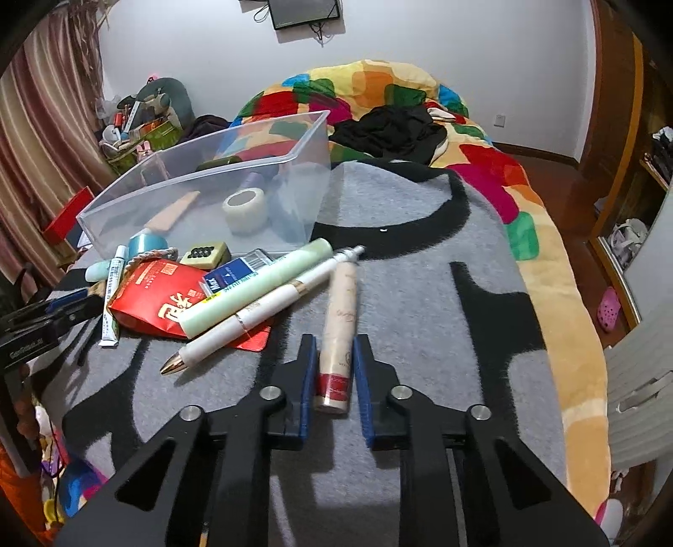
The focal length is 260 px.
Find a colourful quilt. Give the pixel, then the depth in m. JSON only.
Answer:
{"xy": [484, 177], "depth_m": 0.427}

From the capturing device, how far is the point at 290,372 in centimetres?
9.0

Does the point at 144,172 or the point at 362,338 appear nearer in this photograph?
the point at 362,338

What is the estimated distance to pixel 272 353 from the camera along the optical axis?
0.131 meters

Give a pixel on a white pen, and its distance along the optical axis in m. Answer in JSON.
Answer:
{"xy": [253, 320], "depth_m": 0.134}

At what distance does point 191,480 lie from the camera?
1.68 inches

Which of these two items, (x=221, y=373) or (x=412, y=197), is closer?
(x=221, y=373)

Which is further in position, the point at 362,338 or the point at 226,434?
the point at 362,338

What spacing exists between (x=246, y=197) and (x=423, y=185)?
164 millimetres

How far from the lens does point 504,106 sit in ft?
4.011

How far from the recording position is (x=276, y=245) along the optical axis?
0.597 ft

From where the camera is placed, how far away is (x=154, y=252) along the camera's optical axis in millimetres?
166

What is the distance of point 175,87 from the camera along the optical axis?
1.196m

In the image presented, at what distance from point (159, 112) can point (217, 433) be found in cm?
206.7

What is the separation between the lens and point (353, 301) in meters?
0.138

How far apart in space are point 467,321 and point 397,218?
106 mm

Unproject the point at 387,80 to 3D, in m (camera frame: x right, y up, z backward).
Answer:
(0.184, 0.646, -0.651)

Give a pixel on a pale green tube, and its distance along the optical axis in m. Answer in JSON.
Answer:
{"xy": [257, 286], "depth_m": 0.145}

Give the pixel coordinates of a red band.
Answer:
(332, 387)

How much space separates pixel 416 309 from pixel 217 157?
0.294m

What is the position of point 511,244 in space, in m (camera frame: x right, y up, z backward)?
(0.295, 0.057, -0.347)
